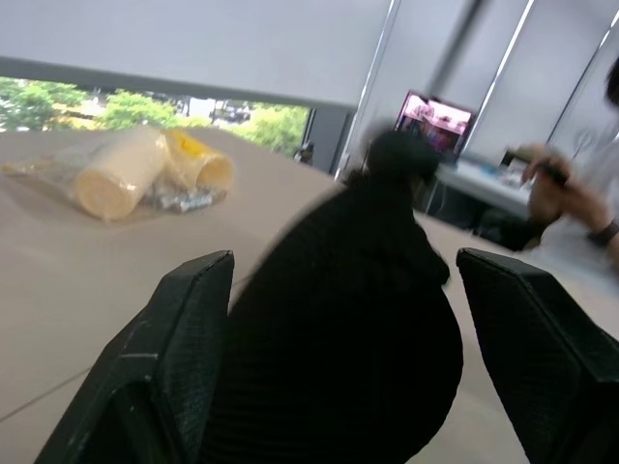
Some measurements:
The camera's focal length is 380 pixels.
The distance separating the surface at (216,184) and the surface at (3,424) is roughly 29.1 centimetres.
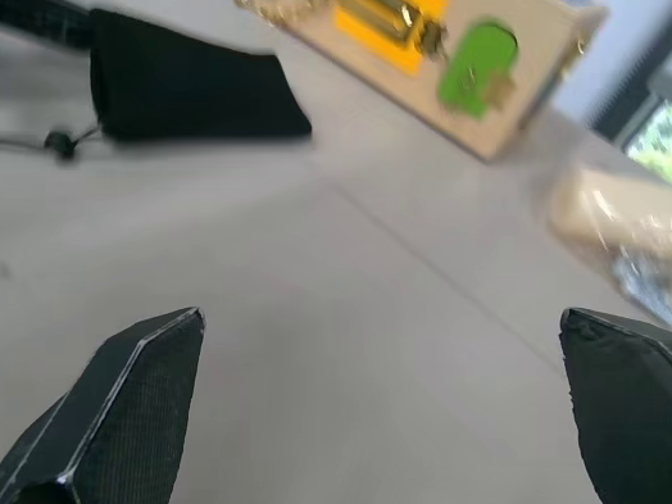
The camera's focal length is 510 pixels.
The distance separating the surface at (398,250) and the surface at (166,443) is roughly 25.3 centimetres.
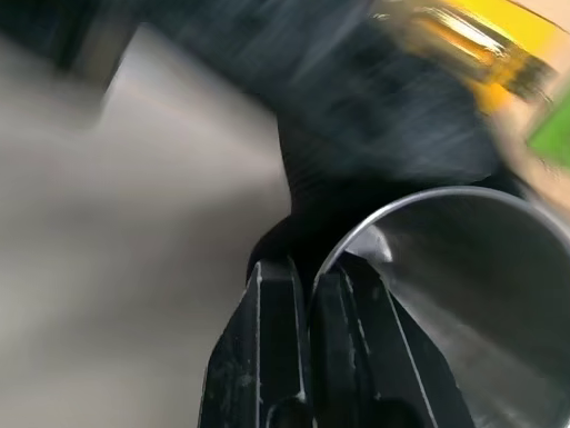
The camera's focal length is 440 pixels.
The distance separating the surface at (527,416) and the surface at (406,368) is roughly 4.8 centimetres.
